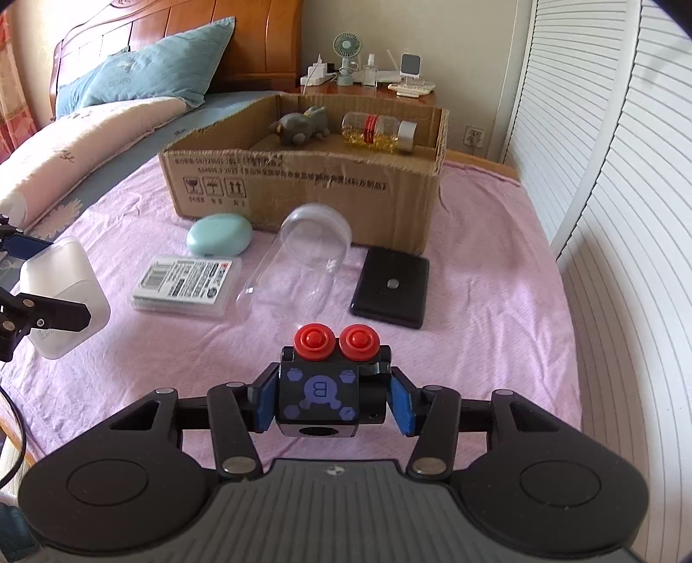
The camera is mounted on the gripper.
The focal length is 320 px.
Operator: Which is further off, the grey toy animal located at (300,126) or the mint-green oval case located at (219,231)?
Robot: the grey toy animal
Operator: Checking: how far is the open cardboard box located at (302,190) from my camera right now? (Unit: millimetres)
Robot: about 241 mm
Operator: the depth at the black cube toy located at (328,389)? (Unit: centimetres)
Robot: about 12.8 cm
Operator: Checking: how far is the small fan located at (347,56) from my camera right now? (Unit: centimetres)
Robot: about 90.0 cm
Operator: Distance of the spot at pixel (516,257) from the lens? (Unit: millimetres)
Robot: about 262 mm
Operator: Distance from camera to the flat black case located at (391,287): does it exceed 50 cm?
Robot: no
